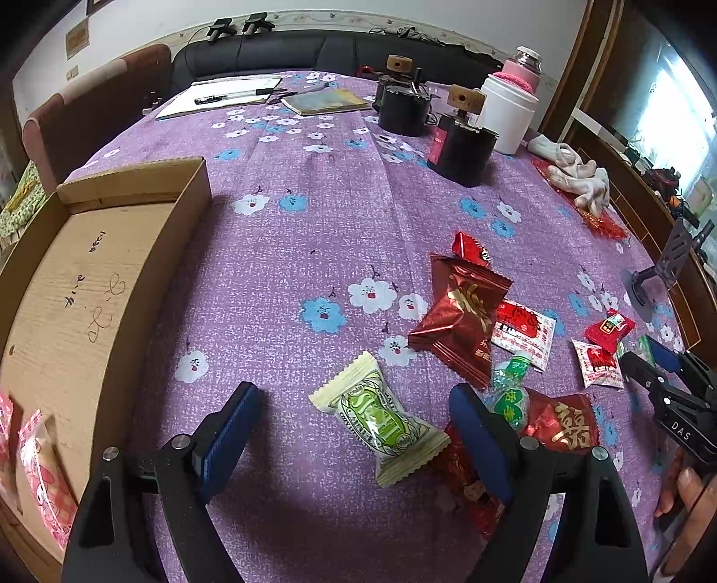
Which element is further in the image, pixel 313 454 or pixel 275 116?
pixel 275 116

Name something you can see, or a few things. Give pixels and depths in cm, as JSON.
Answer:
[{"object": "green-and-cream candy", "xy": [381, 419], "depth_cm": 10.2}]

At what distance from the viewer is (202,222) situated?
0.167 meters

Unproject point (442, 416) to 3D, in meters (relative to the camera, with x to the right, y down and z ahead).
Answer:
(0.043, 0.053, 0.124)

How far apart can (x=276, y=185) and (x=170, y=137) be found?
211mm

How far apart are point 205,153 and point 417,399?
0.284 m

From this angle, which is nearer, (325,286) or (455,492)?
(455,492)

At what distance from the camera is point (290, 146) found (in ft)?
0.747

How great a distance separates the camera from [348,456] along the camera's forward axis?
0.110m

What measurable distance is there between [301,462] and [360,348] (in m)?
0.063

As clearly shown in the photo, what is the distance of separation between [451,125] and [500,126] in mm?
168

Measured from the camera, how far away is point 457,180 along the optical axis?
0.733 feet

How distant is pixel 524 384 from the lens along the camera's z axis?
0.137 meters

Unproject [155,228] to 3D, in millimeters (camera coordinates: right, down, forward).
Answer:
(-146, -60, 157)

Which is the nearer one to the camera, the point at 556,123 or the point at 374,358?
the point at 374,358

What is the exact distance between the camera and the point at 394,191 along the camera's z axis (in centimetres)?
20.3

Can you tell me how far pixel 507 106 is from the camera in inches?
9.74

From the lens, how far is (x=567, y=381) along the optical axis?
0.463ft
